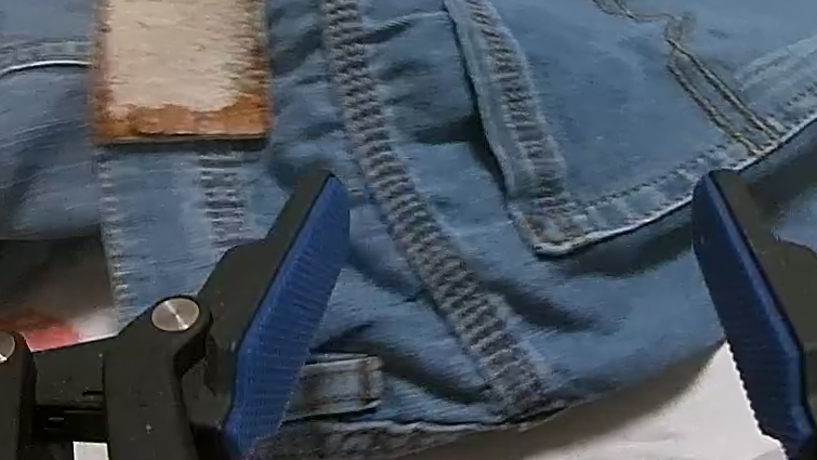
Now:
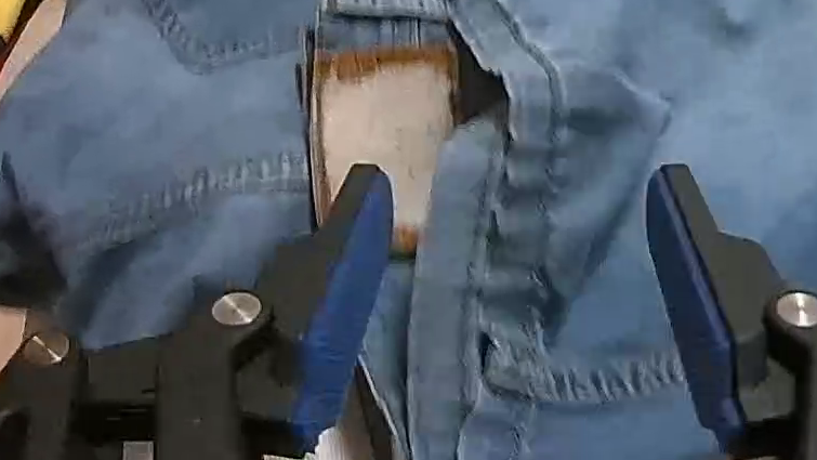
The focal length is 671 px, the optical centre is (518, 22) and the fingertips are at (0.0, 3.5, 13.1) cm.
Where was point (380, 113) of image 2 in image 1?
out of view
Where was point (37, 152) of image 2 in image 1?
out of view
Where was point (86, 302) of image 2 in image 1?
out of view
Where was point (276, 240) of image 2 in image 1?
[50, 123]
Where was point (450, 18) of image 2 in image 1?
out of view
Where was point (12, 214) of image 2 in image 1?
out of view
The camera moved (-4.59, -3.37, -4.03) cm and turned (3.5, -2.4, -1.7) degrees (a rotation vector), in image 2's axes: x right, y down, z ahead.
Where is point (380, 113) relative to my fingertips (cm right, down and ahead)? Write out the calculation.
Same point in image 1: out of view, so can't triangulate
Depth ≈ 21.4 cm
Right of the camera = (x − centre x) × depth / focal length = (380 − 518) × 21.4 / 671 = -4.4 cm
Down from the camera = (y − centre y) × depth / focal length = (113 − 22) × 21.4 / 671 = 2.9 cm
From the fingertips = (right, down, depth) − fingertips = (-4.4, 2.9, 21.4) − (0.0, 3.5, 13.1) = (-4.4, -0.6, 8.3) cm
If I closed now, would that point be between the fingertips? no
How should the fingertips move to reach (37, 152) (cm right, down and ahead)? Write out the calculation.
Same point in image 1: out of view, so can't triangulate
Depth ≈ 16.8 cm
Right of the camera ≈ -15.1 cm
Down from the camera ≈ 4.1 cm
From the fingertips = (right, down, depth) − fingertips = (-15.1, 4.1, 16.8) − (0.0, 3.5, 13.1) = (-15.1, 0.6, 3.7) cm
If I closed now, would that point be between the fingertips? no
